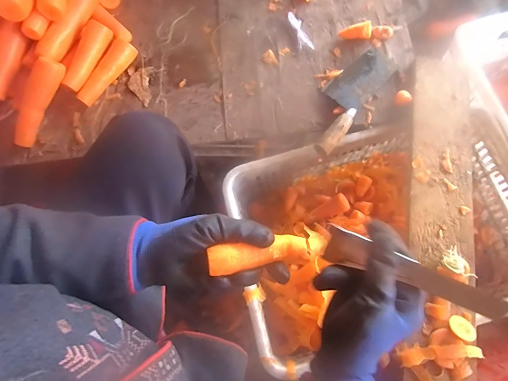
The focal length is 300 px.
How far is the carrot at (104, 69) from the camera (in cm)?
57.9
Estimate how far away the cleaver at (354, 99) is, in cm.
55.9
